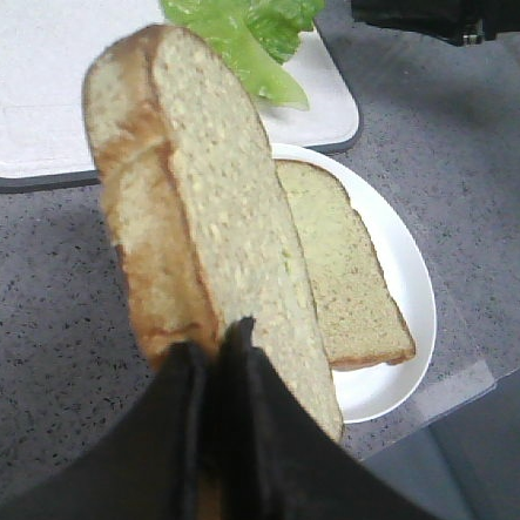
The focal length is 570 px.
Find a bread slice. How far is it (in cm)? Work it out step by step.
Location: (364, 328)
Endpoints: (319, 168), (375, 363)
Size in the image = √((375 - 319)² + (363 - 168)²) = 203 px
Actual size ≈ 13.4 cm
Distance = focal length × actual size / size in the image = 570 × 13.4 / 203 = 37.6 cm
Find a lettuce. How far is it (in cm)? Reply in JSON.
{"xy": [254, 34], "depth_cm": 43.2}
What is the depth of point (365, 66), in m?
0.507
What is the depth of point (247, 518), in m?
0.077
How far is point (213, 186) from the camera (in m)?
0.131
